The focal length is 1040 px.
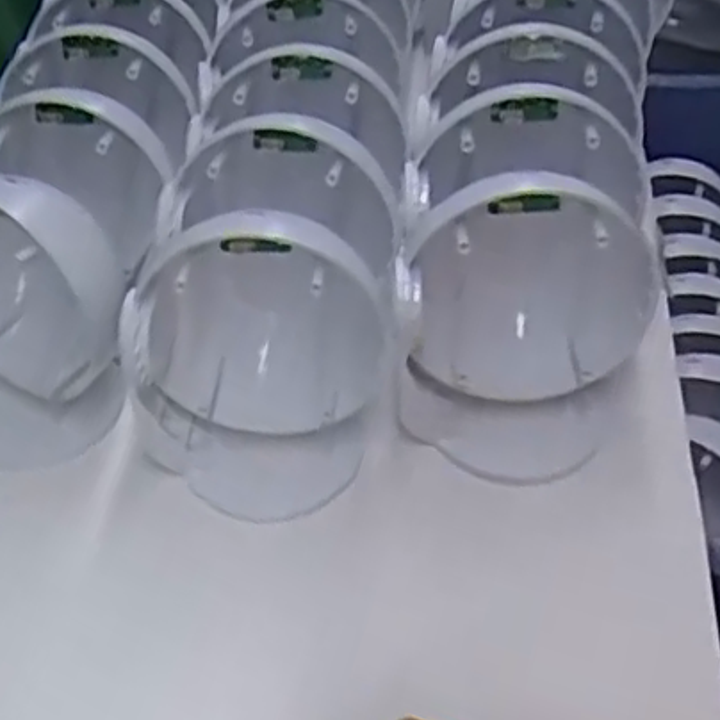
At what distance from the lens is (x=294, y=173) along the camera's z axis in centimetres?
48.1

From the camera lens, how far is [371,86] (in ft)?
1.666

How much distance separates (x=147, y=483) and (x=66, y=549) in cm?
4.5

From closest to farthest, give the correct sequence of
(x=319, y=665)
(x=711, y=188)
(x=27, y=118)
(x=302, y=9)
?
(x=319, y=665)
(x=27, y=118)
(x=302, y=9)
(x=711, y=188)

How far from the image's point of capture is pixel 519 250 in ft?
1.548

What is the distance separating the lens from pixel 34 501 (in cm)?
46.8

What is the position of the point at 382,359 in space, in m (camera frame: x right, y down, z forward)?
(0.010, -0.001, 0.485)

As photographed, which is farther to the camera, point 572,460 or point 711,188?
point 711,188

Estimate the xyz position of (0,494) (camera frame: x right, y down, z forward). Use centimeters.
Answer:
(-16.4, 6.1, 46.9)

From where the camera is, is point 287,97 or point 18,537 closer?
point 18,537

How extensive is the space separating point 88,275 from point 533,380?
21.5 cm

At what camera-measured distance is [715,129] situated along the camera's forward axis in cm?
96.2

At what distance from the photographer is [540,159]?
0.481 m

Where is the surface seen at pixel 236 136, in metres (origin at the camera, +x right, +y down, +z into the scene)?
(-0.057, -0.103, 0.474)

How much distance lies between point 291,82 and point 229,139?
6.1 cm

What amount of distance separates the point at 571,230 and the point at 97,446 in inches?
9.18

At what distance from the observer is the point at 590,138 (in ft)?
1.554

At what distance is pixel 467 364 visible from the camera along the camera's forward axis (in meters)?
0.520

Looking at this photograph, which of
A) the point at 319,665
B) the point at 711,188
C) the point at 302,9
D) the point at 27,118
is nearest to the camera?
the point at 319,665

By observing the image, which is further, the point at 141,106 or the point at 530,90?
the point at 141,106

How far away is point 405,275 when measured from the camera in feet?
1.445

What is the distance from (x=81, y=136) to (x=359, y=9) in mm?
165

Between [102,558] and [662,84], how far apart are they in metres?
0.730
